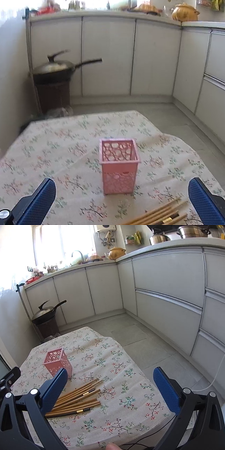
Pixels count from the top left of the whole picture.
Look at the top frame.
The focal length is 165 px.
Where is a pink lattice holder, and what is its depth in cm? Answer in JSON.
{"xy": [118, 166], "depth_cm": 29.8}
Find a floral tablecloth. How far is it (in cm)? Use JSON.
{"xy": [69, 152], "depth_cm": 44.5}
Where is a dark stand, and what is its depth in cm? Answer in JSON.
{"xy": [54, 96], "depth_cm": 97.5}
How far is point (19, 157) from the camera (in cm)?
41.1
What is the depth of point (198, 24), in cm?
87.5
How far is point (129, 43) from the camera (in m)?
1.125
